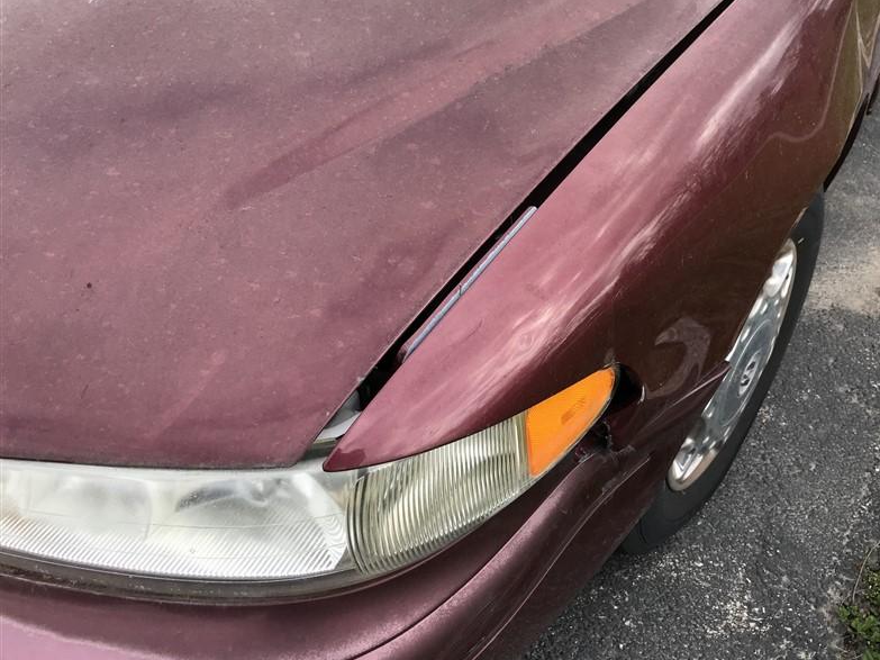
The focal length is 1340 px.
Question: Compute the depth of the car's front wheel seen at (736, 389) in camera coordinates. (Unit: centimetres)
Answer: About 190.4 cm from the camera.

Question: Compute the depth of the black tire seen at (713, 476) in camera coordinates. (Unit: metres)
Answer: 1.947 m.

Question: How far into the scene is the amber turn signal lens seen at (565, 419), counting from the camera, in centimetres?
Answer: The depth is 141.5 cm.

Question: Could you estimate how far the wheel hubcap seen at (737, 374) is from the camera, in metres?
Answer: That's 1.881 m.

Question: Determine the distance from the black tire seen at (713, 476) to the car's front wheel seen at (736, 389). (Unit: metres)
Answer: Somewhere around 0.137 m.

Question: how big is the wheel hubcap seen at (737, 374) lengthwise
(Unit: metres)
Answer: Looks like 0.378 m.

